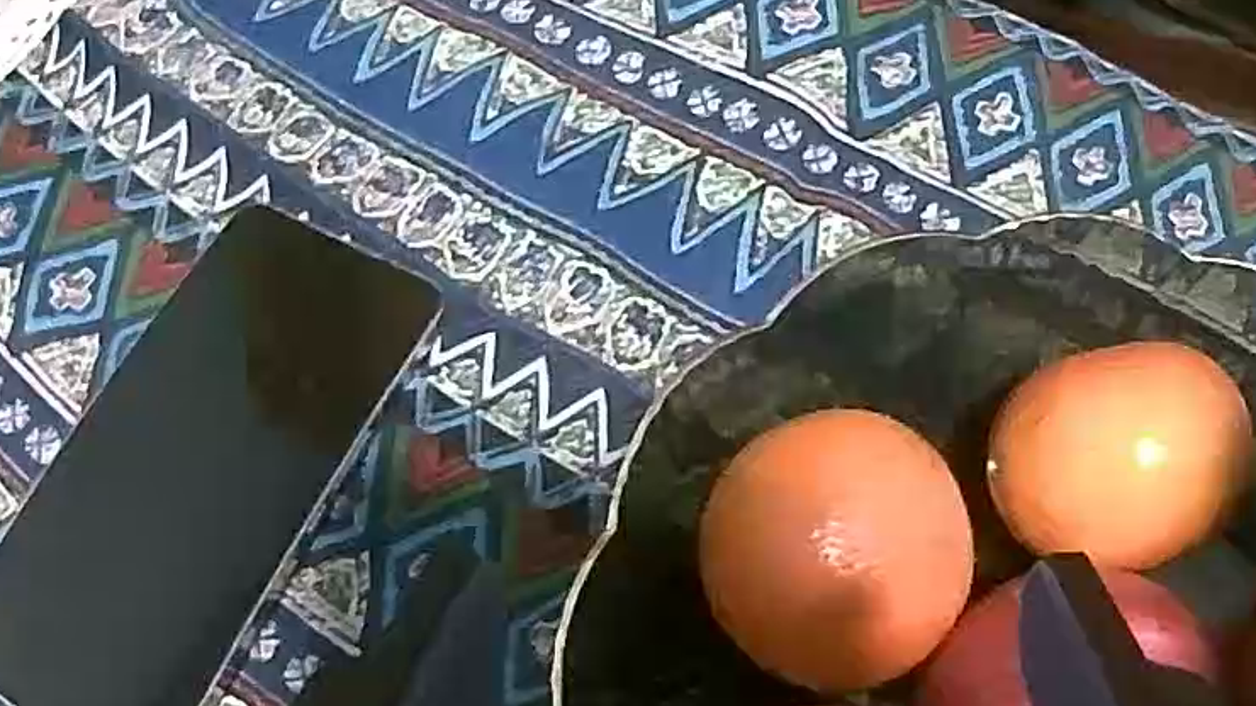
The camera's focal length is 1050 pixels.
The span of the orange-red fruit at <830, 542> from edge to edge is 59 millimeters.
Of the two, the orange fruit at <1122, 450> and the bowl at <925, 335>, the farther is the bowl.
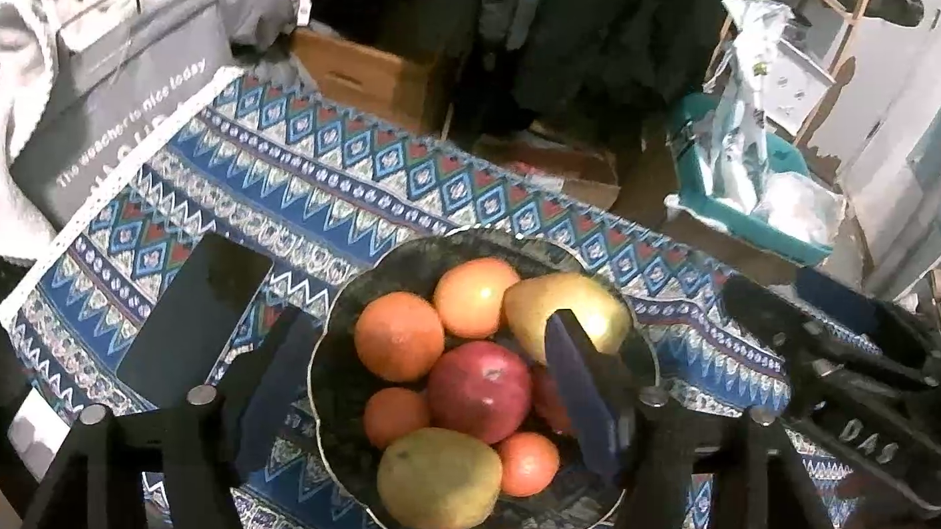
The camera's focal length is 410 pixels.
Of the two, the bowl and the teal bin, the farther is the teal bin.
